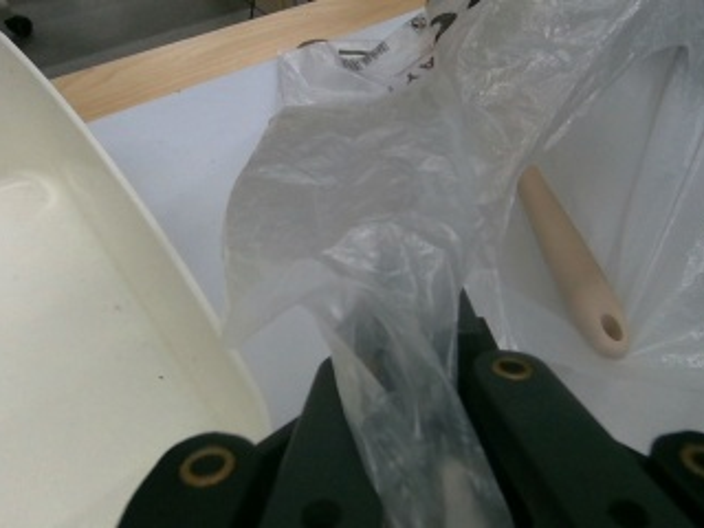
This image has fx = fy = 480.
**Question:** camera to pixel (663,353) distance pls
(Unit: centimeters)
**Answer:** 23.1 cm.

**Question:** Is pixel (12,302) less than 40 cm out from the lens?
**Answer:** Yes.

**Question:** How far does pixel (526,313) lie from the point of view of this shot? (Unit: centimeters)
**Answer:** 25.3 cm.

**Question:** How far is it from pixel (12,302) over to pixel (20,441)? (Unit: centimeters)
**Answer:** 7.3 cm.

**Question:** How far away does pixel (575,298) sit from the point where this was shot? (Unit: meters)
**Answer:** 0.241 m.

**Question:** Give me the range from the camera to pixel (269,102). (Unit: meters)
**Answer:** 0.355 m.

